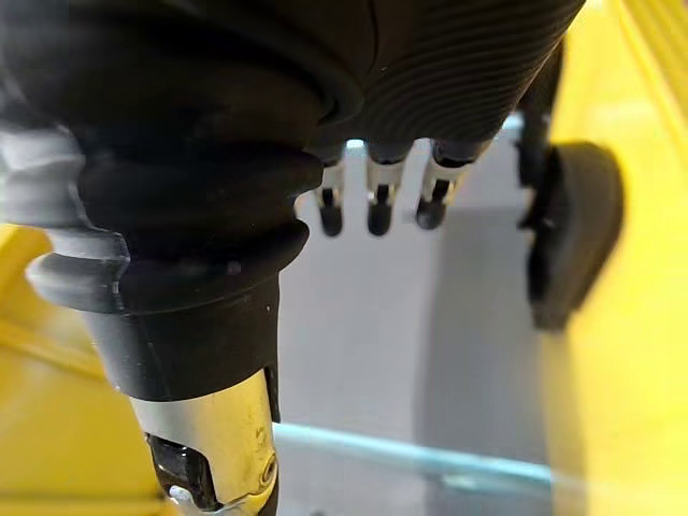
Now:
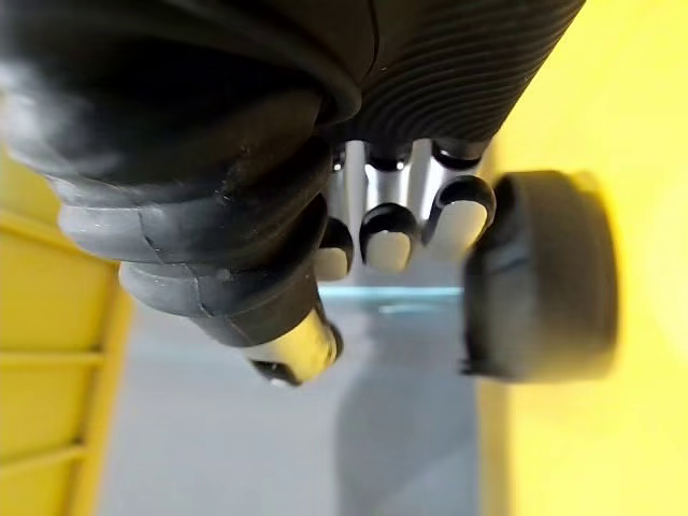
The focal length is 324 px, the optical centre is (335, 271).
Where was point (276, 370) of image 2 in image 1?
on the gripper
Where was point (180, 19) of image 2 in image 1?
on the gripper
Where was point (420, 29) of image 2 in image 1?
on the gripper
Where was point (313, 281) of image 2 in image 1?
on the gripper
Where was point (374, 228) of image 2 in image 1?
moved
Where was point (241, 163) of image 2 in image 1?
on the gripper
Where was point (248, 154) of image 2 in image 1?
on the gripper
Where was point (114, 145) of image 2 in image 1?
on the gripper
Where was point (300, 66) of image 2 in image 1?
on the gripper
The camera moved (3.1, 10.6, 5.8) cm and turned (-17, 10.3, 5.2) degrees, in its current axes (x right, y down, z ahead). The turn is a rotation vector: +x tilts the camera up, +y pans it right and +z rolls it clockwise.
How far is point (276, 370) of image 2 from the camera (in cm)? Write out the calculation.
Match in image 1: it moves with the camera, so can't triangulate
Depth ≈ 11.4 cm
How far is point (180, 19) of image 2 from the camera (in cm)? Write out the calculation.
Match in image 1: it moves with the camera, so can't triangulate
Depth ≈ 4.1 cm
